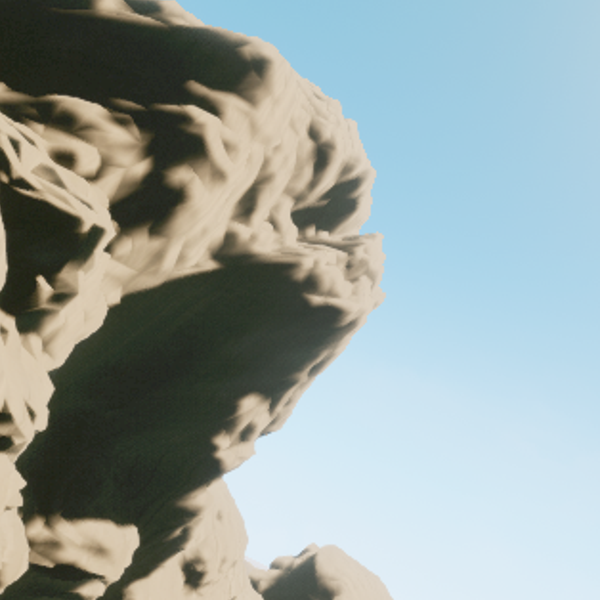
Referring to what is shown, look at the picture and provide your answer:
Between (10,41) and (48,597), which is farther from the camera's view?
(48,597)

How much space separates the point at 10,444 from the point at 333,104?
26982 millimetres

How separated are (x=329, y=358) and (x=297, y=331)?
733cm

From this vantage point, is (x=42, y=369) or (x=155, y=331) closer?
(x=42, y=369)

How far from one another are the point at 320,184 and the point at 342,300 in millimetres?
7365

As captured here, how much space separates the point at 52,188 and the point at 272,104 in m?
15.0

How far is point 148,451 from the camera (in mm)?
39503

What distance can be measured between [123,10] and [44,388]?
17.4m

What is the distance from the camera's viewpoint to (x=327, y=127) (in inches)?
1444

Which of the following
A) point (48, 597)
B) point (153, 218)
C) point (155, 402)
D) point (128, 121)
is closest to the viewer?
point (128, 121)

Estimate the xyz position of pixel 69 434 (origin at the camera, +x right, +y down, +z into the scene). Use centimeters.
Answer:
(-1200, 700, 3595)

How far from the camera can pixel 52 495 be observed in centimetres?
3501

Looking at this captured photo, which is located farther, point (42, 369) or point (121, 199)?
point (121, 199)

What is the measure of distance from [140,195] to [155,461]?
19.7 metres

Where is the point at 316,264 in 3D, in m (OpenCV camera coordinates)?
(1.17, -2.25, 35.98)

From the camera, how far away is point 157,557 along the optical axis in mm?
44708

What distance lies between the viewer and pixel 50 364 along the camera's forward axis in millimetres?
24145

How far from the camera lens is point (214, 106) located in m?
28.6

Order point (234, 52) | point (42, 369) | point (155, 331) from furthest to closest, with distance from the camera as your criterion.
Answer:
point (155, 331) > point (234, 52) > point (42, 369)

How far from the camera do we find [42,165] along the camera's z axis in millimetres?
19620

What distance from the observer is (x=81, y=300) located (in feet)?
79.7

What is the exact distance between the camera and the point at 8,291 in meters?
20.5

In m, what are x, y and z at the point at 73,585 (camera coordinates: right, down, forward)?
(-12.43, 16.00, 38.62)
